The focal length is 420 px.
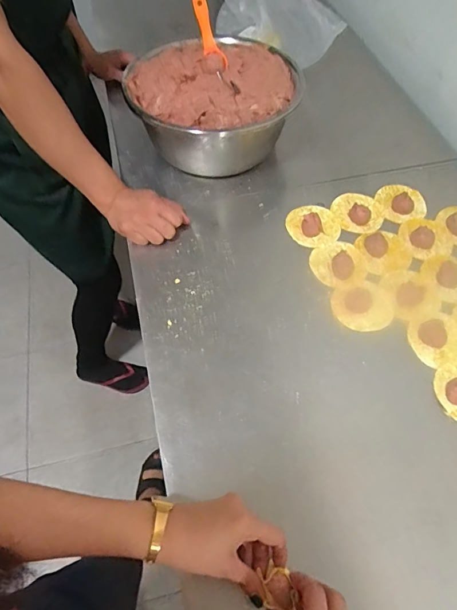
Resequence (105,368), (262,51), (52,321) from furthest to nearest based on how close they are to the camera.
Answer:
(52,321), (105,368), (262,51)

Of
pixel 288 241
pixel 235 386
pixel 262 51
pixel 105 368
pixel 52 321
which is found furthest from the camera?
pixel 52 321

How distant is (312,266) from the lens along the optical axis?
0.619 metres

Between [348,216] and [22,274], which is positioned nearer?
[348,216]

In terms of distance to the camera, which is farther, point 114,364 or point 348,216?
point 114,364

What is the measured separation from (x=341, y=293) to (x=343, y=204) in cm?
16.7

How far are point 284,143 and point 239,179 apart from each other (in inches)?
5.65

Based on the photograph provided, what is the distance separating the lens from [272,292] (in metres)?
0.596

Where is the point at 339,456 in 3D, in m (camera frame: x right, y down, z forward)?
(0.127, 0.172, 0.479)

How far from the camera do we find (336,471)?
0.471 meters

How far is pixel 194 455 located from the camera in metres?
0.476

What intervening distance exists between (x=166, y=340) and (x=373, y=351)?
0.883 feet

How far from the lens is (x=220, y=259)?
0.626m

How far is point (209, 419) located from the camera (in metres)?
0.501

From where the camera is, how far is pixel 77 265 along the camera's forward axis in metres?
1.030

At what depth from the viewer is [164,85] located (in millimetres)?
674

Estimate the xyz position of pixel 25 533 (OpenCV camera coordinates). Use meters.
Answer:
(-0.157, 0.176, 0.325)

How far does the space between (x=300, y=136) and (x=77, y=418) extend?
3.235ft

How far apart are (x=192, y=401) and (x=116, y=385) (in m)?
0.871

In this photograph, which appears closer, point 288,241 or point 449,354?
point 449,354

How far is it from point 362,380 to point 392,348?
6.4cm

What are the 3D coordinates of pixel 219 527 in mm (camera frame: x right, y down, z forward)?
(-8, 200, 377)

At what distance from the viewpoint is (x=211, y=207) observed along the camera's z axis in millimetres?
686
